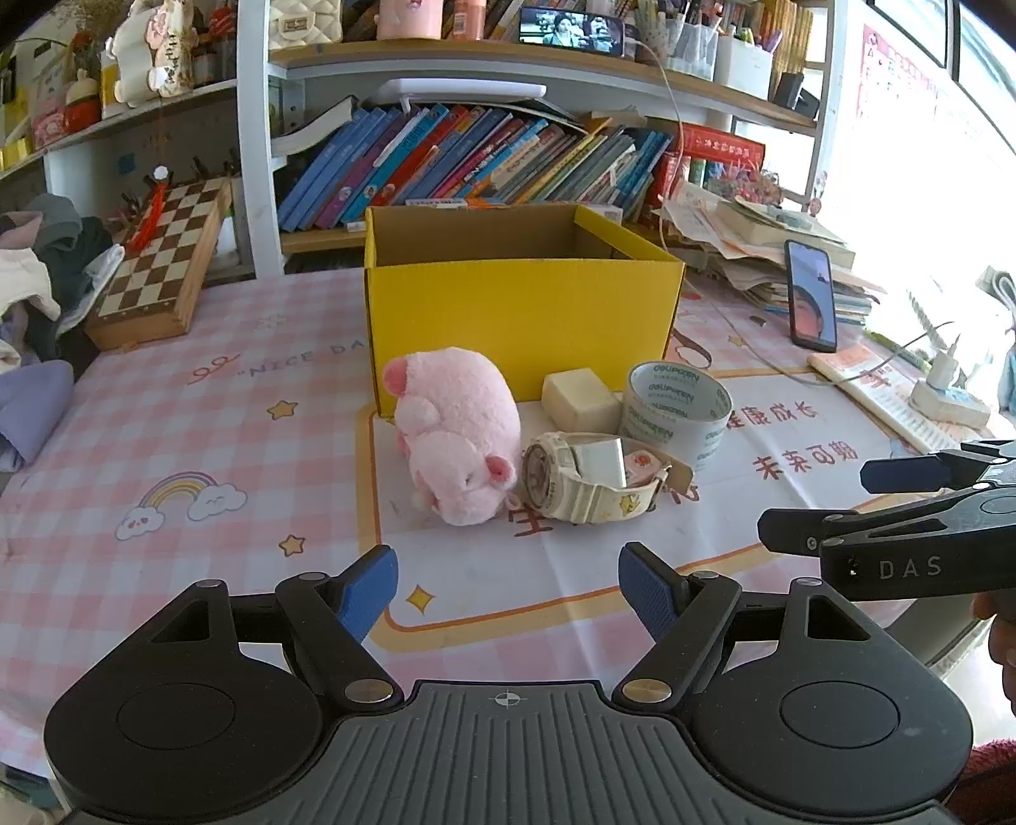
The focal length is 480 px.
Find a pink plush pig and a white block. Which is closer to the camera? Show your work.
Pink plush pig: pixel (456, 414), depth ~ 25.6 cm
White block: pixel (576, 399), depth ~ 33.3 cm
Comparison: 25.6 < 33.3
Closer to the camera: pink plush pig
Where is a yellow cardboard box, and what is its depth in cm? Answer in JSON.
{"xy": [541, 287], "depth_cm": 31.3}
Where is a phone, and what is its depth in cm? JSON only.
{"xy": [809, 273], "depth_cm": 52.8}
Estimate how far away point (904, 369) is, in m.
0.526
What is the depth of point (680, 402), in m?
0.372
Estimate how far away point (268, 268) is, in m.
0.580
